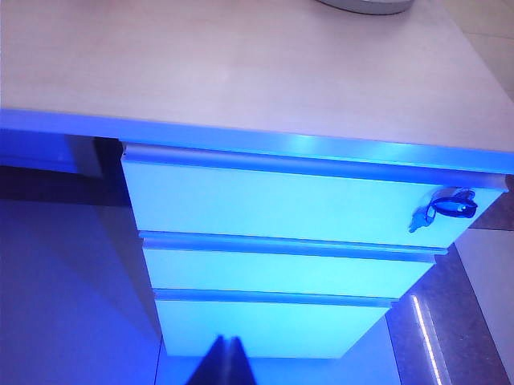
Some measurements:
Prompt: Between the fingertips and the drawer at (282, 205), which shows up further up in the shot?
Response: The drawer at (282, 205)

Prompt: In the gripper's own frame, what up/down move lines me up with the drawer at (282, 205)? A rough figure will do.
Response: 14 cm down

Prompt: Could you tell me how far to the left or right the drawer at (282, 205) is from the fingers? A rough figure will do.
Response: 3 cm right

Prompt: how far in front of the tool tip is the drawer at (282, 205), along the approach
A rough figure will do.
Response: About 30 cm

